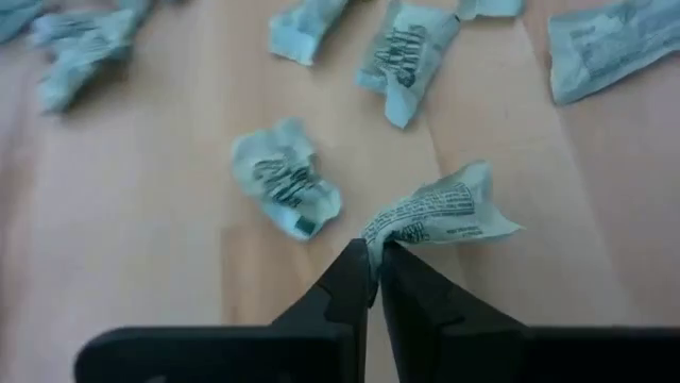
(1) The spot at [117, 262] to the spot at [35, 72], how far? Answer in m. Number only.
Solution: 0.117
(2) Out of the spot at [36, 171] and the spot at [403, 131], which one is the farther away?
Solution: spot at [36, 171]
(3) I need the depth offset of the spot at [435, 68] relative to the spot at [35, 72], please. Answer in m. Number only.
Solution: -0.038
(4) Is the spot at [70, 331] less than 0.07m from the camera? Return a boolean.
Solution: False
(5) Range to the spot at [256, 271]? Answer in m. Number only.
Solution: 0.126
